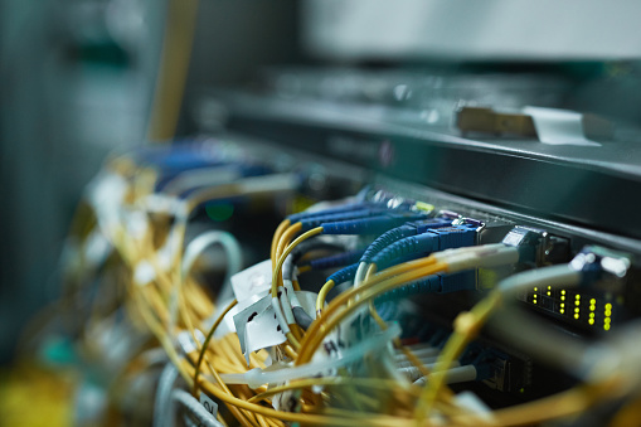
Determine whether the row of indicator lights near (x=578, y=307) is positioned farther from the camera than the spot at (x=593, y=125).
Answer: no
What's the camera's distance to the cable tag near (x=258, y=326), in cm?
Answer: 23.6cm
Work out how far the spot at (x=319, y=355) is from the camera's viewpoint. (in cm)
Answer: 21.6cm
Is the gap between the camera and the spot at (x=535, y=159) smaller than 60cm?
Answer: yes
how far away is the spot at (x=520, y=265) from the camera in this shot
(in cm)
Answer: 22.9cm
